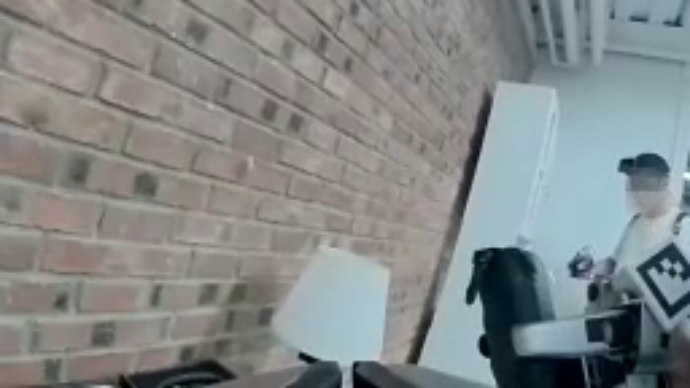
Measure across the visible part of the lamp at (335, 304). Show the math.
Physical size ≈ 18.5 cm
Edges: (286, 301), (385, 309)
Apparent size = √((385 − 286)² + (309 − 301)²) = 99 px
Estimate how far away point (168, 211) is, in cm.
60.5
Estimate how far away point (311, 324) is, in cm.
67.1
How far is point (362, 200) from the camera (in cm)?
110.4
